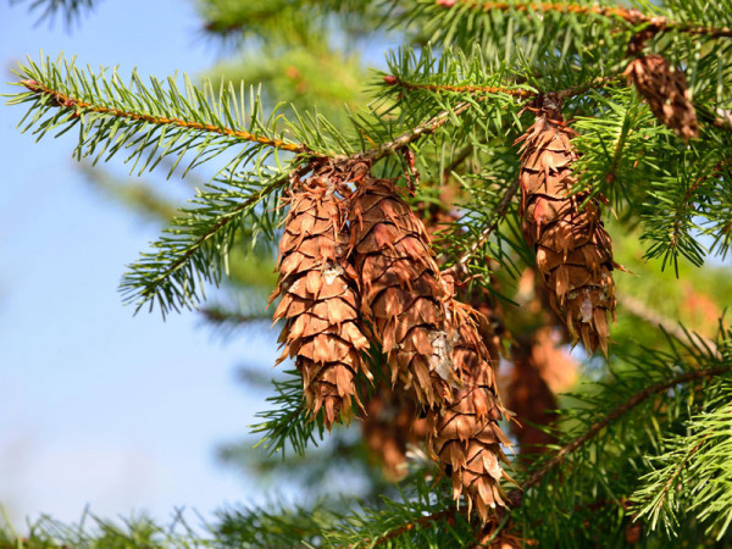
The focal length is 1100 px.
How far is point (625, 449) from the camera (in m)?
0.38
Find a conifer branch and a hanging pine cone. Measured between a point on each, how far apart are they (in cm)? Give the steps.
Conifer branch: at (153, 118), depth ~ 33.5 cm
Hanging pine cone: at (565, 231), depth ~ 30.7 cm
Gap in the image plane ~ 12.5 cm
Depth gap = 33.5 - 30.7 = 2.8 cm
Distance = sqrt(gap in the image plane**2 + depth gap**2) = sqrt(12.5**2 + 2.8**2) = 12.8 cm
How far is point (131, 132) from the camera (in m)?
0.34
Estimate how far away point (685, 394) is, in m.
0.38
